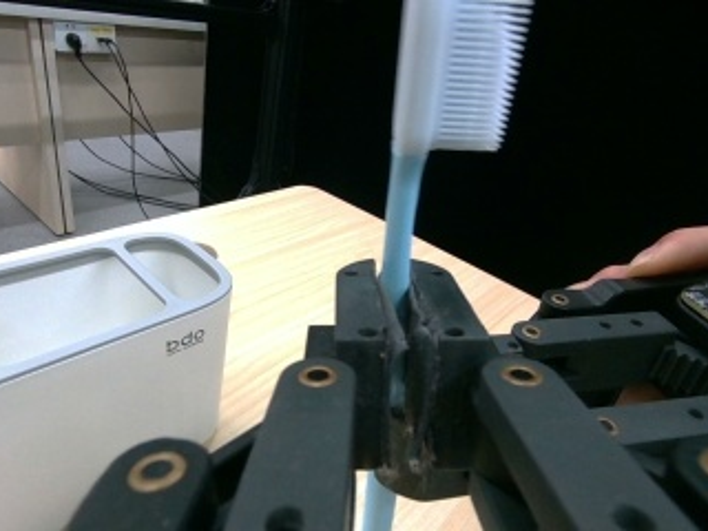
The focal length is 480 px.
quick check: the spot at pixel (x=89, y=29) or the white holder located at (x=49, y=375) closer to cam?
I'd say the white holder located at (x=49, y=375).

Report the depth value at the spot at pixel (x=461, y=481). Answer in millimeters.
103 millimeters or so.

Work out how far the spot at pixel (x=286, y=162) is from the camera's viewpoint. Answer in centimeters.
149.4 centimeters or so.

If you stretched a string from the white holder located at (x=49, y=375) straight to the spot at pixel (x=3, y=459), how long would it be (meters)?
Best guess: 0.040 meters.

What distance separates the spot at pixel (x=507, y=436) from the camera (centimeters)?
6.2 centimeters from the camera.

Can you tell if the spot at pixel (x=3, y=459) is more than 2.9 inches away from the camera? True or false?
true

